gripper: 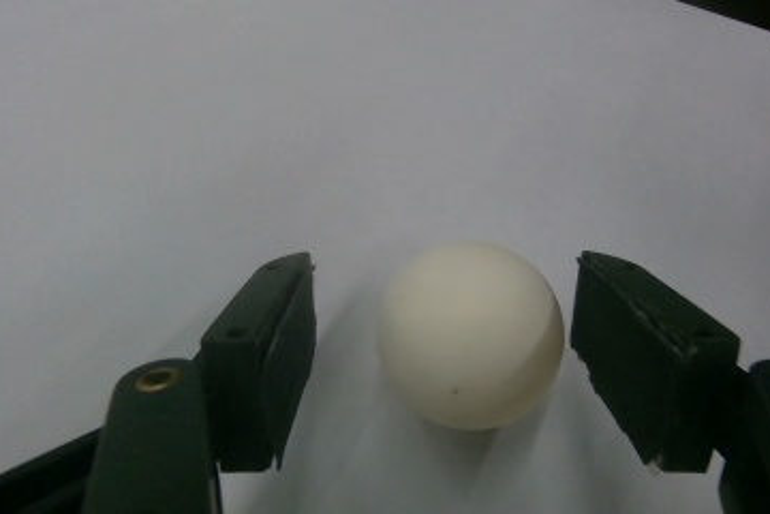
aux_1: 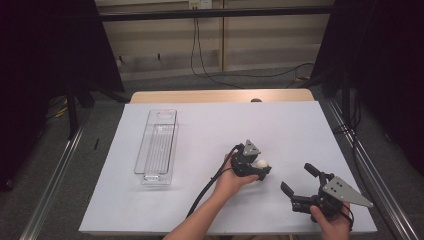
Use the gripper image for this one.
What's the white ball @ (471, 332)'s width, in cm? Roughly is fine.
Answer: 4 cm.
